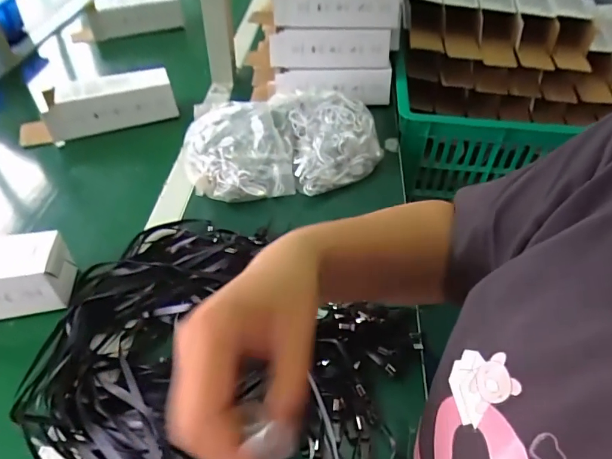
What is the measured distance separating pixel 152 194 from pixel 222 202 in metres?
0.122

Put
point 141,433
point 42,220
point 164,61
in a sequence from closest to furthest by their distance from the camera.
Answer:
1. point 141,433
2. point 42,220
3. point 164,61

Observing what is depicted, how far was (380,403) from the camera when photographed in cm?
39.6

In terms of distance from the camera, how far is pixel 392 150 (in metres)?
0.686

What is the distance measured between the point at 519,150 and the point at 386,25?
28.3 centimetres

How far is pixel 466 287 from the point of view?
37.7 cm

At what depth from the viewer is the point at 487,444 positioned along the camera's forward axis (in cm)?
19.7

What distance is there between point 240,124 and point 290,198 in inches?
5.58

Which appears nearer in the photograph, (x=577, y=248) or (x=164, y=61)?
(x=577, y=248)

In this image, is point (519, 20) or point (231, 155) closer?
point (231, 155)

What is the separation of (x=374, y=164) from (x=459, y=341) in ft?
1.340

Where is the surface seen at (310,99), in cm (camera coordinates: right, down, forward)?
(0.7, -19.7, 64.5)

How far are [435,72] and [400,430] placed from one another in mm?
617

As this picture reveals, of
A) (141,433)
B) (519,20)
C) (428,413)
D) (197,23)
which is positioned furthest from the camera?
(197,23)

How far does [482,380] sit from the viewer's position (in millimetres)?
213

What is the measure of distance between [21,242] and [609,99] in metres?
0.938

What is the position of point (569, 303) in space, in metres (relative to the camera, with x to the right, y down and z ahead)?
(0.127, 0.035, 0.205)

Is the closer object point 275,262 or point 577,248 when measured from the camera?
point 577,248

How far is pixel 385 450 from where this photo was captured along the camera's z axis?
37.5 centimetres

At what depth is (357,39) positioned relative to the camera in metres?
0.678

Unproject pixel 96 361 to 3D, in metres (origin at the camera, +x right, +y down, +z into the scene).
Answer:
(-0.204, 0.129, 0.414)

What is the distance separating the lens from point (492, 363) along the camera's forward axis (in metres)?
0.216

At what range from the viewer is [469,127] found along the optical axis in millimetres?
629
